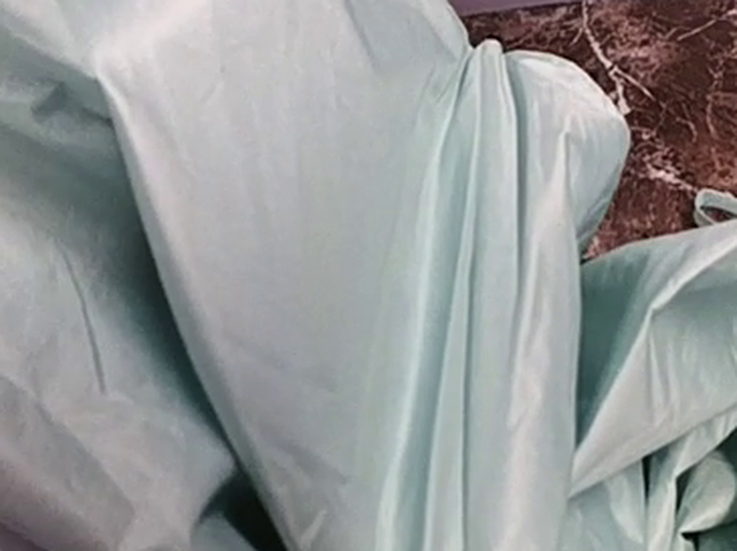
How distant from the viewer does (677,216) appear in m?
0.31

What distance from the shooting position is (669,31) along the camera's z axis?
425mm

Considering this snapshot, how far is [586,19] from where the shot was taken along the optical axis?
1.532 ft

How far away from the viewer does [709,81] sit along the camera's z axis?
1.229 feet

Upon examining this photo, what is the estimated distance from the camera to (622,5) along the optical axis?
46.8 centimetres
